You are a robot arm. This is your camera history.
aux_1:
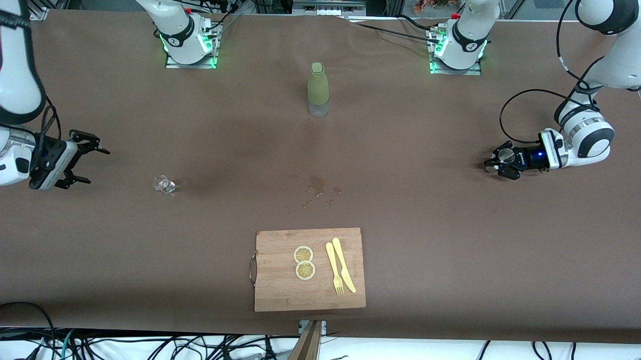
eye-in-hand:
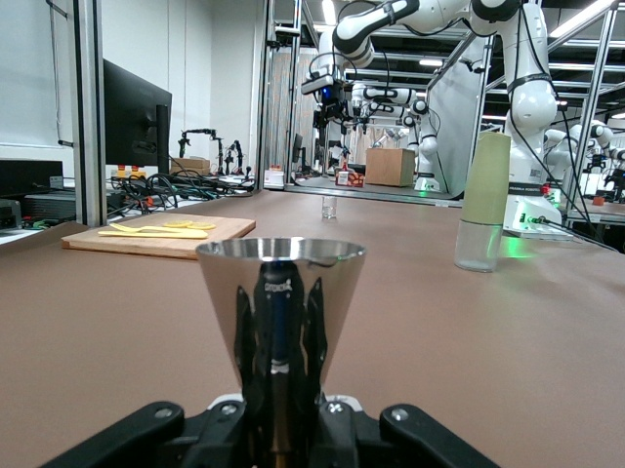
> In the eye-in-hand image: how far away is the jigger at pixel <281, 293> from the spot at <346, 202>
Approximately 160 centimetres
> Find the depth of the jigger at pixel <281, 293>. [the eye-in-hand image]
Approximately 10 centimetres
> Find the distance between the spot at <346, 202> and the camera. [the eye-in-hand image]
Approximately 168 centimetres
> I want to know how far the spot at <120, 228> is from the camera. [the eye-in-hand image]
Approximately 65 centimetres
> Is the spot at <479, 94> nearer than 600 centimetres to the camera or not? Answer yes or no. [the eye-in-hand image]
Yes
